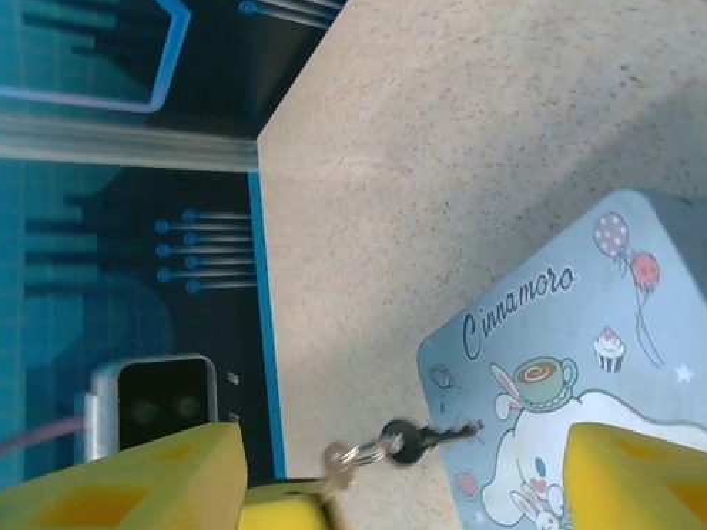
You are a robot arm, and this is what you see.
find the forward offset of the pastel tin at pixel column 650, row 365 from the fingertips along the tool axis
The forward offset of the pastel tin at pixel column 650, row 365 from the gripper's fingertips along the tool axis is 89mm.
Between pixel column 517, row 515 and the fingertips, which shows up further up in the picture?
In the picture, the fingertips appear further up.
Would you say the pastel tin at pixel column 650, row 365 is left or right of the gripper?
For alignment with the pastel tin at pixel column 650, row 365, the direction of travel is right.
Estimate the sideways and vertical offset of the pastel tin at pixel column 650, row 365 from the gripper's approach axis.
The sideways and vertical offset from the gripper's axis to the pastel tin at pixel column 650, row 365 is 88mm right and 54mm down.
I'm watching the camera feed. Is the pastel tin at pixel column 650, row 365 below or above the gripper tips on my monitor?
The pastel tin at pixel column 650, row 365 appears above the gripper tips in the shot.
